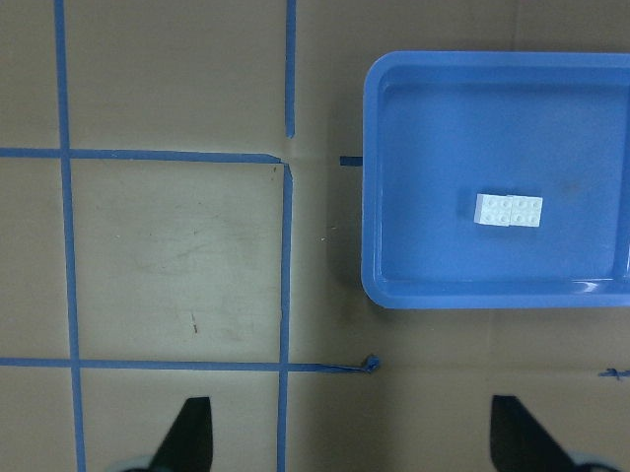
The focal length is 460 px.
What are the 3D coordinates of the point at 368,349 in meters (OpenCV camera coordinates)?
(0.062, 0.133, 0.533)

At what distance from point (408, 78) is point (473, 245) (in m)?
0.20

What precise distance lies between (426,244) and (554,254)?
14.7 centimetres

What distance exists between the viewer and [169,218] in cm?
50.9

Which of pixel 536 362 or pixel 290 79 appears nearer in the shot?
pixel 290 79

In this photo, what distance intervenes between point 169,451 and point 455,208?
44.9cm

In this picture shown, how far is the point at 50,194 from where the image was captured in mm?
503

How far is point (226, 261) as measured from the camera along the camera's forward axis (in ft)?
1.69

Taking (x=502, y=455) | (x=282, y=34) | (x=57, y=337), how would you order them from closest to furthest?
(x=502, y=455) < (x=282, y=34) < (x=57, y=337)

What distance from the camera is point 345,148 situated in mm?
500

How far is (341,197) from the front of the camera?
19.97 inches

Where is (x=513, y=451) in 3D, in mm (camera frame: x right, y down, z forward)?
(56, 61, 128)

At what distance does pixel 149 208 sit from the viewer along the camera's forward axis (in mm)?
507

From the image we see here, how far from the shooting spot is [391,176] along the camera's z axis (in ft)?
1.65

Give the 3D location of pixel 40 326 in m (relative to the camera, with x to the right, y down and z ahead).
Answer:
(-0.314, 0.104, 0.524)

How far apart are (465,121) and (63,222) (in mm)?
455

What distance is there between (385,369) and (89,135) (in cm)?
42.2

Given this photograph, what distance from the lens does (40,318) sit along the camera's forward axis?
52.3cm

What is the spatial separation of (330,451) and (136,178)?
39.1 centimetres

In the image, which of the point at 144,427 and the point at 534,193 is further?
the point at 144,427

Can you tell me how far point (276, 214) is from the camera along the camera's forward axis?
0.51 meters

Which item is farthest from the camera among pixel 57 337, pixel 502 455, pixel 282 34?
pixel 57 337
